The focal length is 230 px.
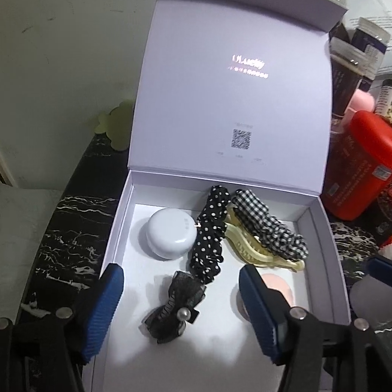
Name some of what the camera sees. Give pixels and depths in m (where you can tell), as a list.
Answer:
- white round case (169, 233): 0.212 m
- black bow clip (177, 306): 0.170 m
- pink round compact (280, 288)
- open lilac gift box (115, 235): 0.189 m
- red canister (362, 167): 0.243 m
- polka-dot scrunchie (210, 235): 0.223 m

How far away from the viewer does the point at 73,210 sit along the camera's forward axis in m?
0.252

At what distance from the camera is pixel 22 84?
374 mm

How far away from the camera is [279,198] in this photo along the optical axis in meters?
0.254

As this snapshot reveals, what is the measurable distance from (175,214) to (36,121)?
19.30 inches

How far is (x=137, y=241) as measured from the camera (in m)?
0.237

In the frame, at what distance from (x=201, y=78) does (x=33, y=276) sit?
0.899 ft

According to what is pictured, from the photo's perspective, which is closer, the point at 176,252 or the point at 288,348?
the point at 288,348

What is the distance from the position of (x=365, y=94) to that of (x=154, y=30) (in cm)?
32.1

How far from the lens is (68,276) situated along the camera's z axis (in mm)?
201

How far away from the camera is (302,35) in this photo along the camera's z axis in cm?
21.2

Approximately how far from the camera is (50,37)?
12.04 inches

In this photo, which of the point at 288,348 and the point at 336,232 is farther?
the point at 336,232

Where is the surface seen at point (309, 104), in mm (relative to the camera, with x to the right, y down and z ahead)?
(130, -105, 227)

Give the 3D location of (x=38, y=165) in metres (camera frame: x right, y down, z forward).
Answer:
(-0.473, -0.096, 0.575)

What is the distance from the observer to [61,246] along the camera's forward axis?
0.220 metres

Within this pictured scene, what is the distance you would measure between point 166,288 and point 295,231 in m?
0.178

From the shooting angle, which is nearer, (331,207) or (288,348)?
(288,348)
